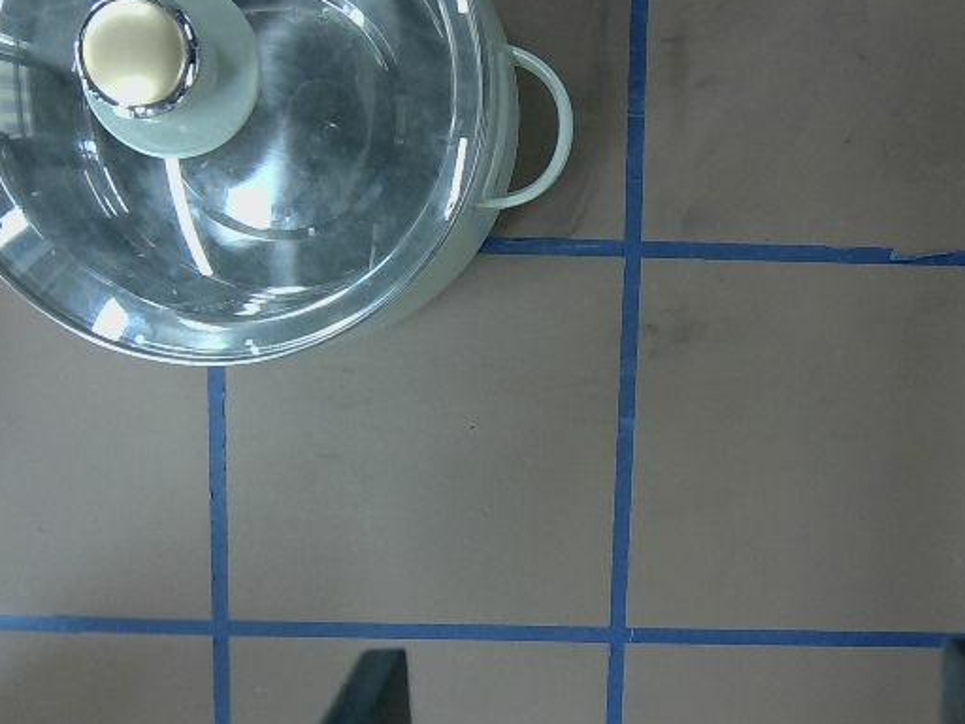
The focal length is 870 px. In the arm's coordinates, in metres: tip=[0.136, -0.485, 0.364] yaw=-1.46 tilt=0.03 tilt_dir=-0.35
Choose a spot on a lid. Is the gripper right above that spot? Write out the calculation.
Lid: at (242, 70)
Spot straight below the gripper: (617, 397)
Offset right in the image: about -0.146 m
Offset up in the image: about 0.154 m
Image right, in the arm's axes = (cos(yaw), sin(yaw)) = (cos(-1.46), sin(-1.46)) = (0.111, -0.994)
Image up, in the arm's axes = (-sin(yaw), cos(yaw)) = (0.994, 0.111)
Move = offset right * image right + offset up * image up = -0.146 * (0.111, -0.994) + 0.154 * (0.994, 0.111) = (0.137, 0.162) m
Goal = tip + move = (0.136, -0.485) + (0.137, 0.162) = (0.273, -0.323) m
Distance to move = sqrt(0.137^2 + 0.162^2) = 0.212 m
Lined up (within 0.02 m)? 0.212 >= 0.02, so no
